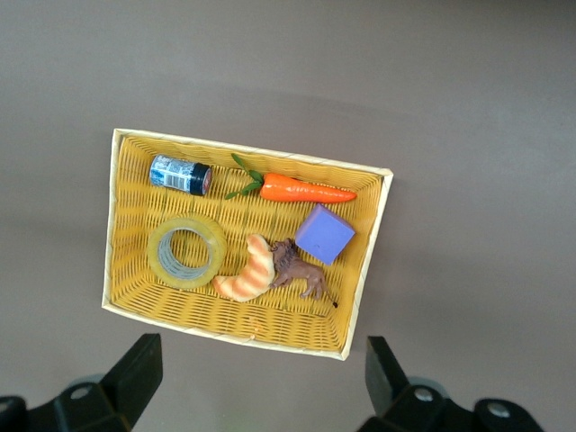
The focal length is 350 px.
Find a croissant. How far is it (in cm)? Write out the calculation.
Pixel: (245, 287)
Endpoints: (229, 297), (269, 248)
Apparent size = √((269 - 229)² + (297 - 248)²) = 63 px
Real size ≈ 10.1 cm
Depth = focal length · real size / apparent size = 350 · 10.1 / 63 = 56.1 cm
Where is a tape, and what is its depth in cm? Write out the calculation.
Pixel: (178, 276)
Endpoints: (148, 262), (226, 243)
Apparent size = √((226 - 148)² + (262 - 243)²) = 80 px
Real size ≈ 11.9 cm
Depth = focal length · real size / apparent size = 350 · 11.9 / 80 = 52.1 cm
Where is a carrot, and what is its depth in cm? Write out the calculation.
Pixel: (276, 186)
Endpoints: (253, 180), (355, 197)
Apparent size = √((355 - 253)² + (197 - 180)²) = 103 px
Real size ≈ 15.4 cm
Depth = focal length · real size / apparent size = 350 · 15.4 / 103 = 52.3 cm
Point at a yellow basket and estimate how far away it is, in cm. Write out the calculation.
Pixel: (283, 321)
Endpoints: (108, 224), (368, 265)
Apparent size = √((368 - 108)² + (265 - 224)²) = 263 px
Real size ≈ 38.3 cm
Depth = focal length · real size / apparent size = 350 · 38.3 / 263 = 51.0 cm
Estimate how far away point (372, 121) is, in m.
0.521
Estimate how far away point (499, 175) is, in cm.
52.7
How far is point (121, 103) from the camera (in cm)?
53.5
